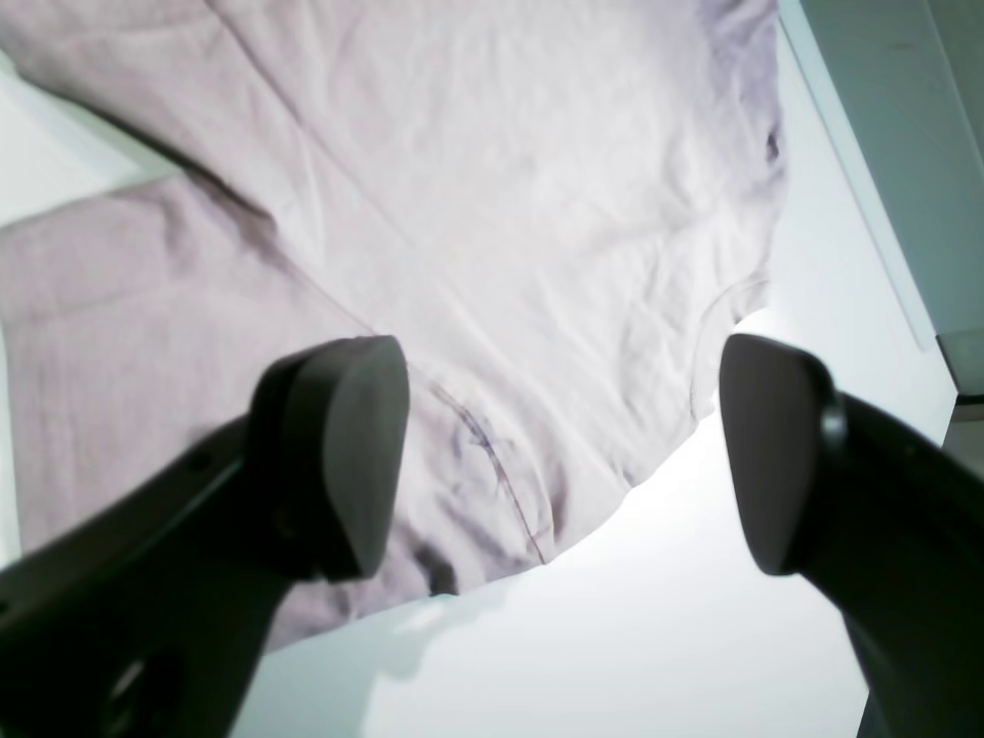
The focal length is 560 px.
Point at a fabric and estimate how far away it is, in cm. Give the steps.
Location: (478, 186)
Endpoints: (4, 323), (734, 323)
Span in the image = 734 - 4 = 730 px
Physical span ≈ 40.5 cm
Depth = focal length * physical span / span in the image = 560 * 40.5 / 730 = 31.1 cm
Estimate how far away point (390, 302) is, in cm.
25.7
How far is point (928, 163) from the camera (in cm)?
64.3
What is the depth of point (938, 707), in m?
0.063
